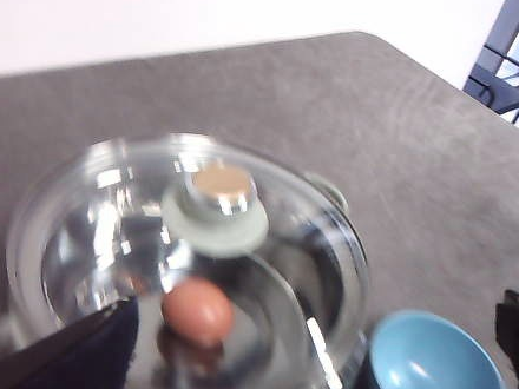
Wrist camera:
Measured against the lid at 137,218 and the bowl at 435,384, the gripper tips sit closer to the lid.
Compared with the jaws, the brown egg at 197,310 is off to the left.
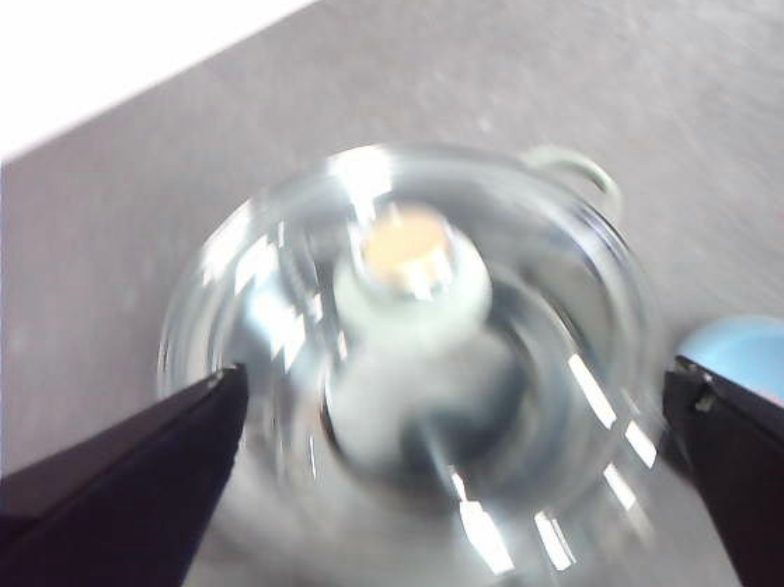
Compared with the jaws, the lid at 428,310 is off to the left.
